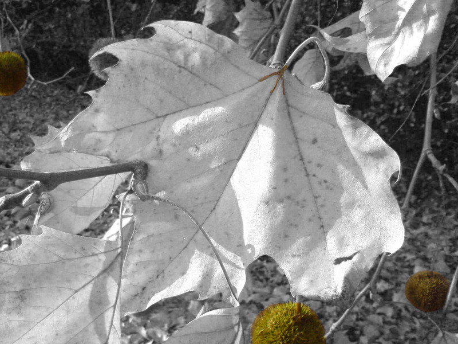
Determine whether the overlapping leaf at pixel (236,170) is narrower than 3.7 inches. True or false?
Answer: false
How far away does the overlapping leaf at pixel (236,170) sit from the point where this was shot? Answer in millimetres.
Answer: 273 millimetres, roughly.
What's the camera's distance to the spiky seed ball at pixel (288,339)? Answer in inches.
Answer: About 12.6 inches from the camera.
